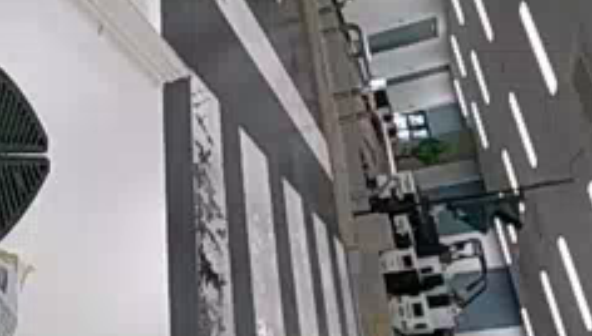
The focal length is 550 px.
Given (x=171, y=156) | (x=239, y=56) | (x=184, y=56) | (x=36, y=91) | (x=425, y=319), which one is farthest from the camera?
(x=425, y=319)

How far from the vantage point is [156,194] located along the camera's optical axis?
613mm

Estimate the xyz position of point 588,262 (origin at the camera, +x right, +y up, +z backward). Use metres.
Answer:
(3.513, -1.140, -7.237)

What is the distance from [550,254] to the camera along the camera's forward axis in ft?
30.059

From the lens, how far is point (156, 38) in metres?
0.620

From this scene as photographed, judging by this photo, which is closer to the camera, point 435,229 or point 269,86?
point 269,86

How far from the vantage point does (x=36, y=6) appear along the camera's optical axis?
0.459 m

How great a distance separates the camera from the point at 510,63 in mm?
8692

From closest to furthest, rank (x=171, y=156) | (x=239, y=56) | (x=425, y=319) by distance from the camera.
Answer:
1. (x=171, y=156)
2. (x=239, y=56)
3. (x=425, y=319)

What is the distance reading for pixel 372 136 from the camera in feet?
36.081

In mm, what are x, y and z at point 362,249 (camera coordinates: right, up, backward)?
(781, -995, -6901)

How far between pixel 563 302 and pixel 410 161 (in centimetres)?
561.7

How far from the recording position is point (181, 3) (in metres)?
2.992

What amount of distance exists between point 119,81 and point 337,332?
15.998 ft

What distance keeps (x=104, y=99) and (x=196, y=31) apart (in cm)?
273.7

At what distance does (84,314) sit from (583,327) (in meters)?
9.083

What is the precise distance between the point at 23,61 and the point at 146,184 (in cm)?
20.5

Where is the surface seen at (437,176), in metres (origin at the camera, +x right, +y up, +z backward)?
(3.397, -0.202, -14.010)

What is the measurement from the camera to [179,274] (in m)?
2.269

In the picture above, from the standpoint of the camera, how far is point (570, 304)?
864.2cm

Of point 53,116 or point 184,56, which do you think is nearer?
point 53,116

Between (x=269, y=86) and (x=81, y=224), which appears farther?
(x=269, y=86)

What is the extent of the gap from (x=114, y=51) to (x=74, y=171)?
0.177 m
